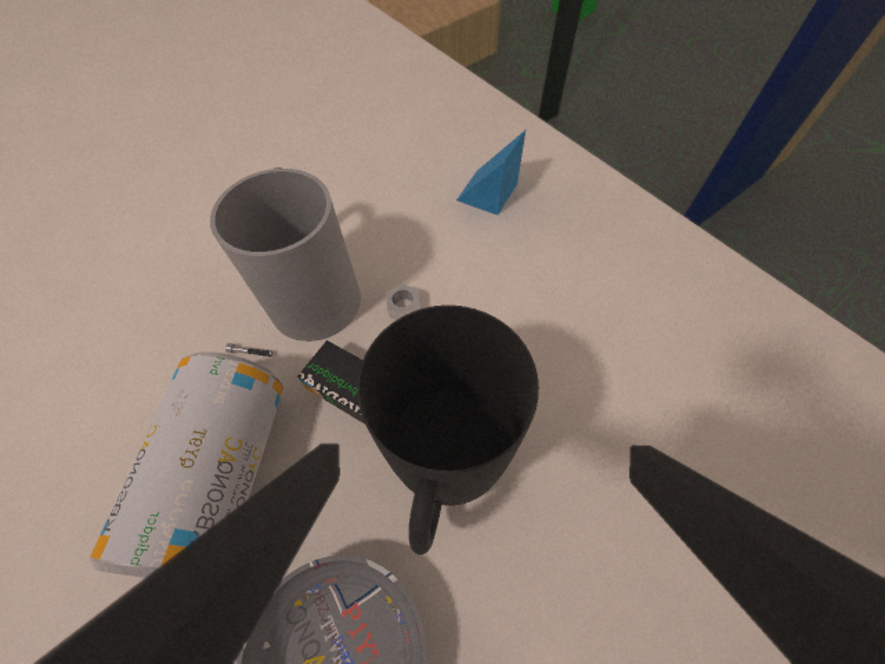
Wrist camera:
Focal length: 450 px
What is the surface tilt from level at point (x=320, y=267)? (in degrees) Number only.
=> 90
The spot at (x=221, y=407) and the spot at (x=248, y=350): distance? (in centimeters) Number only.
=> 8.9
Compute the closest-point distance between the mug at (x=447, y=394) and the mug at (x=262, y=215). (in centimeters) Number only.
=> 8.2
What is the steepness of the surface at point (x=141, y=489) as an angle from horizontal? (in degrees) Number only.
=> 12
